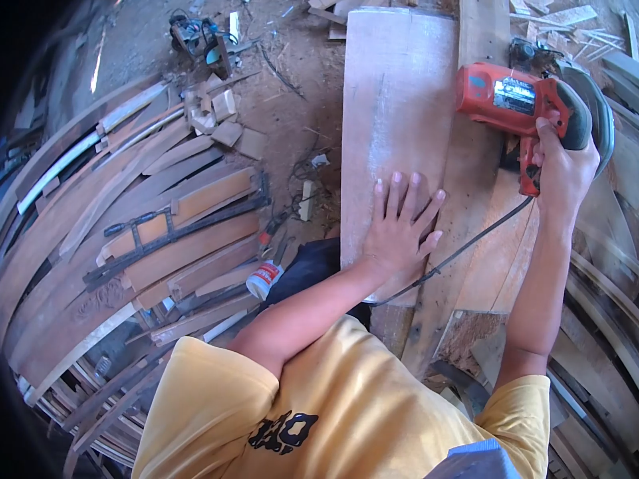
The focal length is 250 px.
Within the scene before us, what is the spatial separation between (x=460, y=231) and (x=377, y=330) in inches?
14.54

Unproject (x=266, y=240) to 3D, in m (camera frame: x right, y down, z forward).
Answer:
(-0.312, 0.005, 1.412)

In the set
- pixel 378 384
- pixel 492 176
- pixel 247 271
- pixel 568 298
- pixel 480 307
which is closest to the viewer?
pixel 378 384

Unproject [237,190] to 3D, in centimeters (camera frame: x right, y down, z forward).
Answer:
(-42.6, -25.0, 120.8)

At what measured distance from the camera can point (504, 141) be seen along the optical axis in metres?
0.300

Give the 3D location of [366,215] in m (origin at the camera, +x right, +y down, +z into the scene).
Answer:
(0.086, -0.045, 0.451)

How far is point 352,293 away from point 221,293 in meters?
1.359

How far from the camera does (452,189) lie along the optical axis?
0.365m

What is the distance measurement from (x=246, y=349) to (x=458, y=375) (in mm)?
1506

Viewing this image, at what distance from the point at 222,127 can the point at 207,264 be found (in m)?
0.702

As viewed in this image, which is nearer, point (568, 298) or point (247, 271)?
point (568, 298)

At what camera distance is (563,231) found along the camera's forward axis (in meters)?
0.171

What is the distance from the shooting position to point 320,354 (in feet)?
0.977

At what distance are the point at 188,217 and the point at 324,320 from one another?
95.3 centimetres

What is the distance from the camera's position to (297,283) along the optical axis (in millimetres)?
594

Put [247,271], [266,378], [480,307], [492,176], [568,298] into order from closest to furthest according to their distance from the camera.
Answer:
[266,378] → [492,176] → [480,307] → [568,298] → [247,271]

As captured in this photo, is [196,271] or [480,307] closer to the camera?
[480,307]

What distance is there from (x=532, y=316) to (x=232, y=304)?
158.2cm

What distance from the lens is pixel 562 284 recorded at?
19.7cm

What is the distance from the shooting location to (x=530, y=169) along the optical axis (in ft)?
0.754

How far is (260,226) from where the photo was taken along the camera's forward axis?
1372mm

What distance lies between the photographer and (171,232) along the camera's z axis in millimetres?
990

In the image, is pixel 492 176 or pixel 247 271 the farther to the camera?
pixel 247 271
